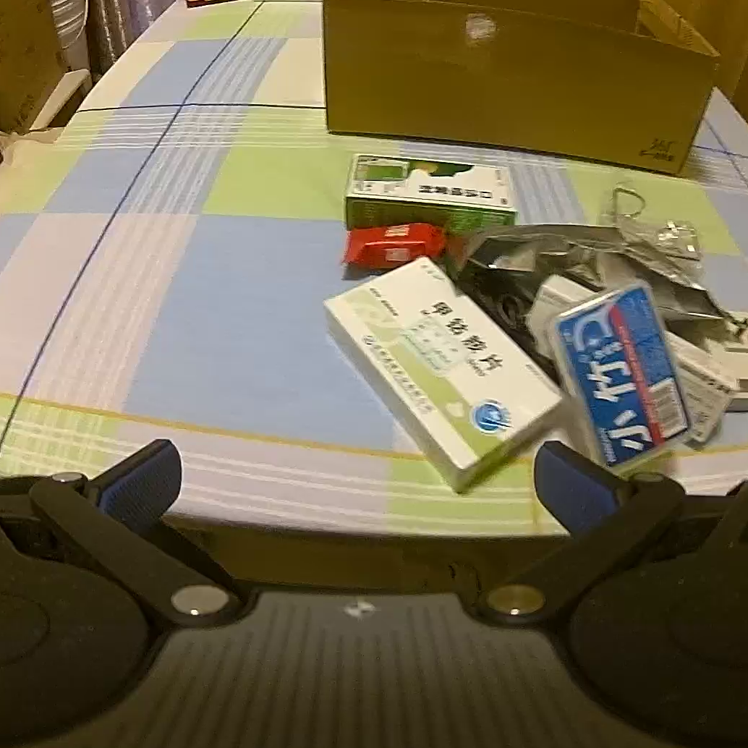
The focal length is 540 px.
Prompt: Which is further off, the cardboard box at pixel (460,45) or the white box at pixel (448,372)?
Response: cardboard box

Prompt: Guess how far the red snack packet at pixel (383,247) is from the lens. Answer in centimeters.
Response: 32.2

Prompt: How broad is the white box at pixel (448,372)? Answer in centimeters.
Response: 6.9

